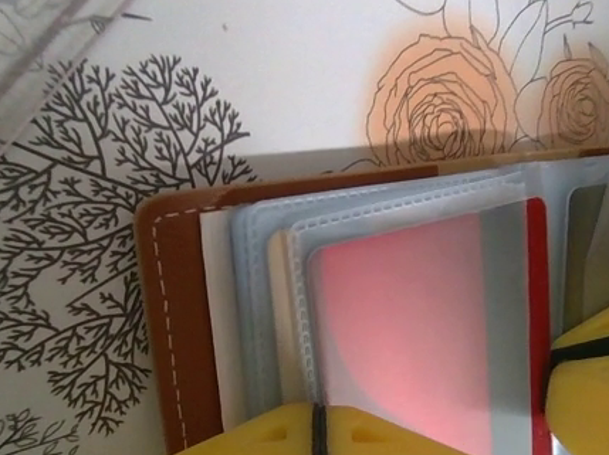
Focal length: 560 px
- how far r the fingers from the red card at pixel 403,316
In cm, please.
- ~2.5 centimetres
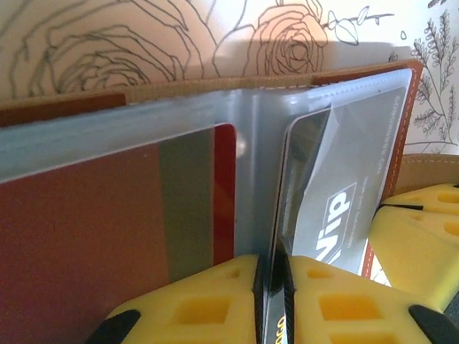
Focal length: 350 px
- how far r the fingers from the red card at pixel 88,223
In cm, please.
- ~5.2 centimetres
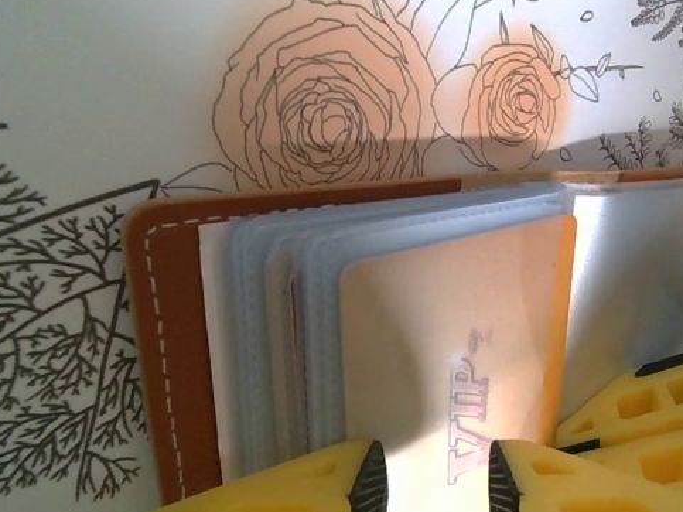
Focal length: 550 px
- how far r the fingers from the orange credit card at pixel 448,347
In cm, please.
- ~2.0 centimetres
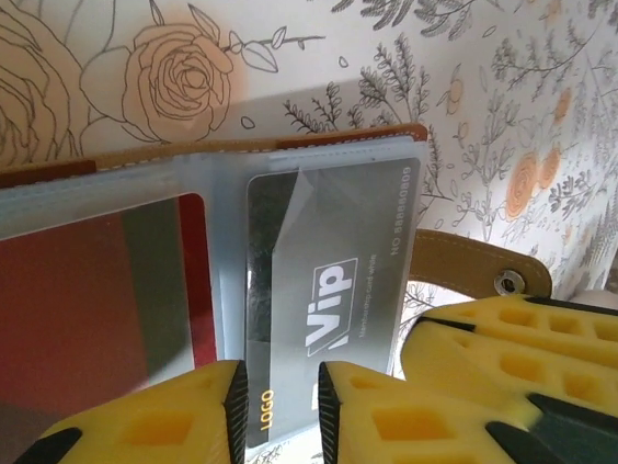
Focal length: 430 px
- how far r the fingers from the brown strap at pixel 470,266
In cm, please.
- ~8.8 centimetres
